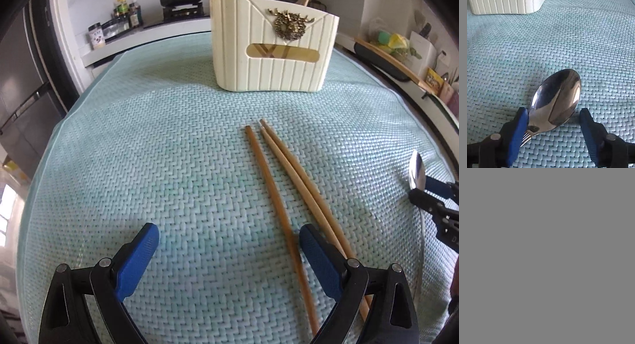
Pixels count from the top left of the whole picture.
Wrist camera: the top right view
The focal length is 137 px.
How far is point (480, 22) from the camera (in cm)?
22.9
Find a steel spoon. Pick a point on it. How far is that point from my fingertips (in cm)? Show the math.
Where the fingertips would meet: pixel (554, 111), depth ~ 12.9 cm
Steel spoon: pixel (557, 96), depth ~ 11.2 cm
Forward = object depth - fingertip depth = 11.2 - 12.9 = -1.7 cm
Right of the fingertips ~ 0.2 cm
Down from the fingertips ~ -1.9 cm
Distance = sqrt(forward**2 + right**2 + down**2) = sqrt((-1.7)**2 + 0.2**2 + (-1.9)**2) = 2.6 cm
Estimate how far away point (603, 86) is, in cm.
14.8
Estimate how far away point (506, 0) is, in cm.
21.5
